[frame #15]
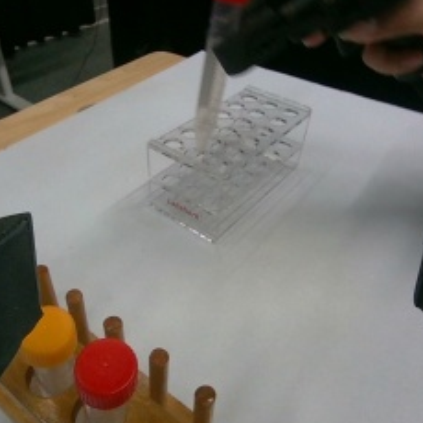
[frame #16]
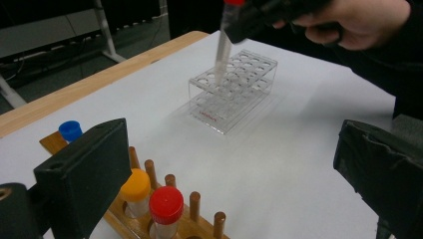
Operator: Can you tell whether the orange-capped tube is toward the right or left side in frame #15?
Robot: Left.
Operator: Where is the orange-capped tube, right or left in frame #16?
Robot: Left.
